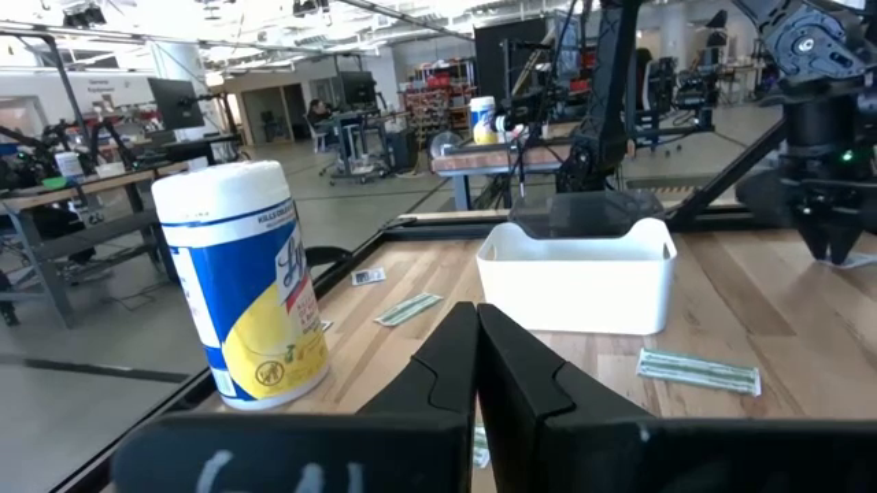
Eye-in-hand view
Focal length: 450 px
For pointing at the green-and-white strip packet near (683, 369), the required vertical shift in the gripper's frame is down.
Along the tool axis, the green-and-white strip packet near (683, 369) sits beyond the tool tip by 0.223 m.
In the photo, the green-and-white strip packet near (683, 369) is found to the right of the gripper.
